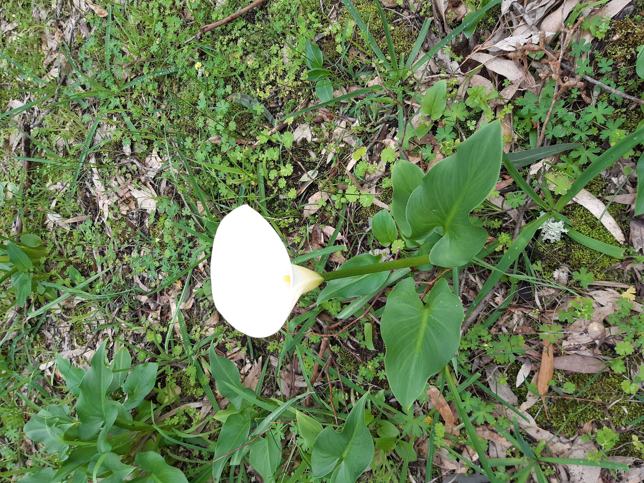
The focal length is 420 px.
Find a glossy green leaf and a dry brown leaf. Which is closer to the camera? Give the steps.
Glossy green leaf: at (457, 197), depth ≈ 39.1 cm
Dry brown leaf: at (546, 368), depth ≈ 48.5 cm
Comparison: 39.1 < 48.5
Answer: glossy green leaf
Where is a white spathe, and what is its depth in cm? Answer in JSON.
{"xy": [254, 274], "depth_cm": 36.8}
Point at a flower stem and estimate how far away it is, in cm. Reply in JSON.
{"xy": [376, 267], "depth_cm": 41.5}
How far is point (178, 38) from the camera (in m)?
0.691
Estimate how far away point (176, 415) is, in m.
0.640
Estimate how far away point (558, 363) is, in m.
0.482
